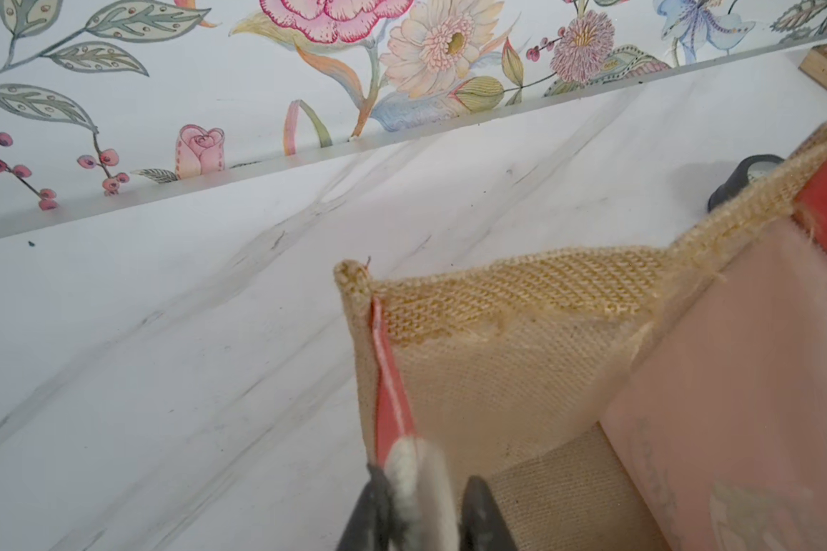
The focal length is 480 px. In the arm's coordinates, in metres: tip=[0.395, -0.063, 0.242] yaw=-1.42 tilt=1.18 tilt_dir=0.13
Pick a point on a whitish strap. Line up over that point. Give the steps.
Whitish strap: pixel (427, 529)
Going straight down, the gripper lands at: (428, 507)
Gap right in the image ~ -0.001 m
Gap up in the image ~ -0.005 m
Image right, in the arm's axes = (cos(yaw), sin(yaw)) = (cos(-1.42), sin(-1.42)) = (0.150, -0.989)
Image up, in the arm's axes = (-sin(yaw), cos(yaw)) = (0.989, 0.150)
Move = gap right * image right + gap up * image up = -0.001 * (0.150, -0.989) + (-0.005) * (0.989, 0.150) = (-0.005, 0.000) m
Target = tip + move = (0.395, -0.063) + (-0.005, 0.000) = (0.390, -0.063) m
Distance to move = sqrt((-0.005)**2 + 0.000**2) = 0.005 m
Lined up to begin with (within 0.02 m)? 0.005 < 0.02, so yes
